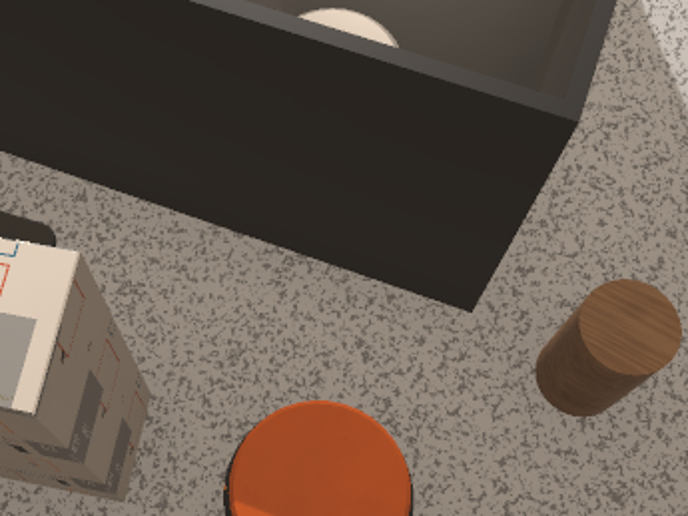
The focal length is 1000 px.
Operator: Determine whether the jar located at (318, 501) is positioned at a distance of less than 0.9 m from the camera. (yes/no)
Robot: Yes
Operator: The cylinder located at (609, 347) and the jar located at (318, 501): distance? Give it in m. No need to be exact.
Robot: Approx. 0.16 m
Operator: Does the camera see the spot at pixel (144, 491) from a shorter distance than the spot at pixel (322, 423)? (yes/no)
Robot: No
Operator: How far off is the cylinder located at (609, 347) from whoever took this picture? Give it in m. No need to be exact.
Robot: Approx. 0.49 m
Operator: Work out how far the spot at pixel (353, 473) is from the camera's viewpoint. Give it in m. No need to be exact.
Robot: Approx. 0.43 m
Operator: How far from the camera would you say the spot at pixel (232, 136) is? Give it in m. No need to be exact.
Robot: Approx. 0.48 m
